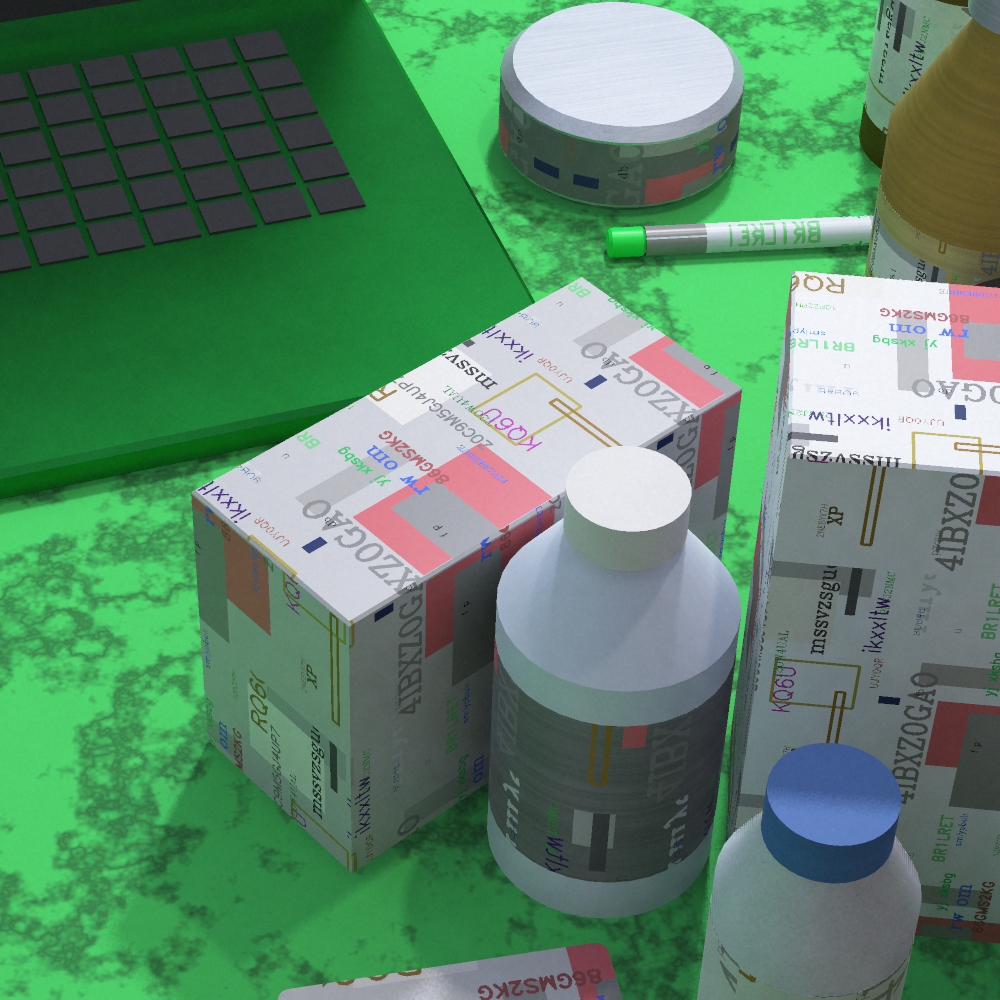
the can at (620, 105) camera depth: 35.7 inches
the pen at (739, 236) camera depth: 35.4 inches
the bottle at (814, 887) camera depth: 23.3 inches
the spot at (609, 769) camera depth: 25.8 inches
